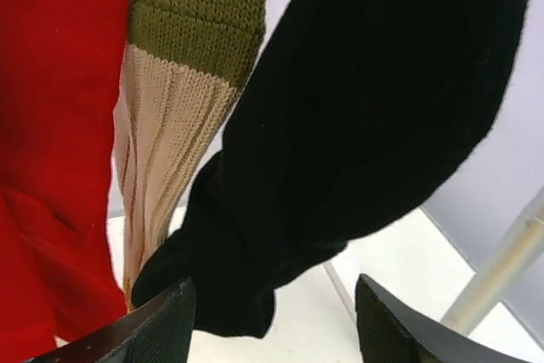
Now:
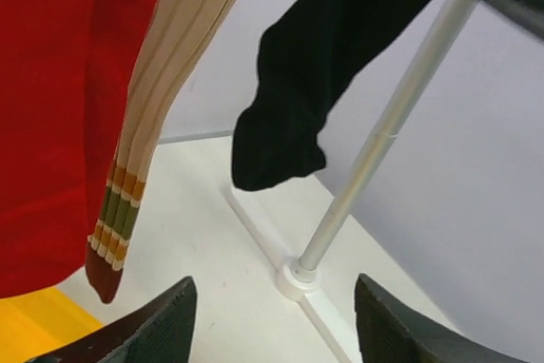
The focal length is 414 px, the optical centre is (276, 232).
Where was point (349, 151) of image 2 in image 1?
[490, 202]
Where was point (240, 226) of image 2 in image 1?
[337, 301]
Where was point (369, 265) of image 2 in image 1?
out of view
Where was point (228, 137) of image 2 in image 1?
hidden
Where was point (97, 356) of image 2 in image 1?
on the gripper
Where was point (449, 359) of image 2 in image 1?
on the gripper
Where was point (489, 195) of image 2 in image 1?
out of view
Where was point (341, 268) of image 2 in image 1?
out of view
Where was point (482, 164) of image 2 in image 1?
out of view
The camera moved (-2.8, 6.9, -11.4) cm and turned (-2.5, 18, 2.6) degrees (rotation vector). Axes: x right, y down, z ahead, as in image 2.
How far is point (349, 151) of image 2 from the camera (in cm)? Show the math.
Same point in image 1: (490, 202)
Lens distortion: small
Without the rotation = (490, 202) rotated by (2.5, -18, -2.6) degrees = (343, 182)
Parallax in y = 182 - 151 = 31 px
Pixels from centre = 182 - 232 = -50 px
Depth = (focal length * move down - pixels from centre * move ahead) / parallax = (414 * 6.9 - (-50) * (-11.4)) / 31 = (2856.6 - 570) / 31 = 2286.6 / 31 = 73.8 cm
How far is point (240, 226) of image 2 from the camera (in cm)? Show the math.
Same point in image 1: (337, 301)
Lens distortion: small
Without the rotation = (337, 301) rotated by (2.5, -18, -2.6) degrees = (209, 283)
Parallax in y = 283 - 226 = 57 px
Pixels from centre = 283 - 232 = 51 px
Depth = (focal length * move down - pixels from centre * move ahead) / parallax = (414 * 6.9 - 51 * (-11.4)) / 57 = (2856.6 - (-581.4)) / 57 = 3438 / 57 = 60.3 cm
